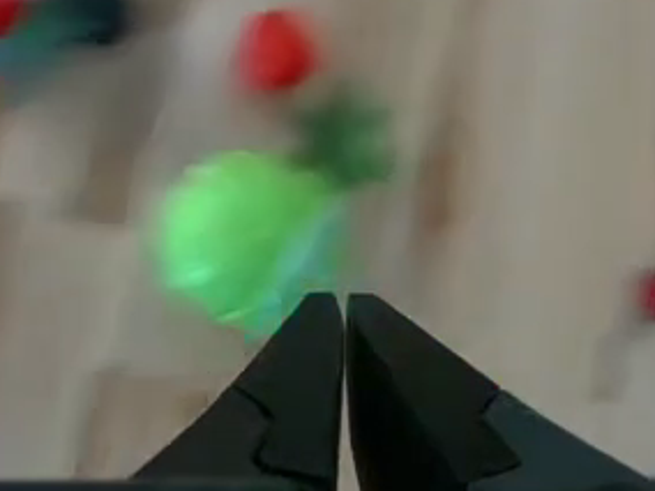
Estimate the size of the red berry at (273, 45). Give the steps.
Real size: about 2.5 cm
Edge pixels: (267, 11), (283, 90)
Apparent size = sqrt((283 - 267)^2 + (90 - 11)^2) = 81 px
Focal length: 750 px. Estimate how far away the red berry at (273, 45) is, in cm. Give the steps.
Distance from the camera = focal length * real size / apparent size = 750 * 2.5 / 81 = 23.1 cm
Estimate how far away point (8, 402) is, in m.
0.212
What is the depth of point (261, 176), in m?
0.211
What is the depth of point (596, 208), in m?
0.267
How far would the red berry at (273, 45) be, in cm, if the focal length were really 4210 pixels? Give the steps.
Distance from the camera = focal length * real size / apparent size = 4210 * 2.5 / 81 = 129.9 cm
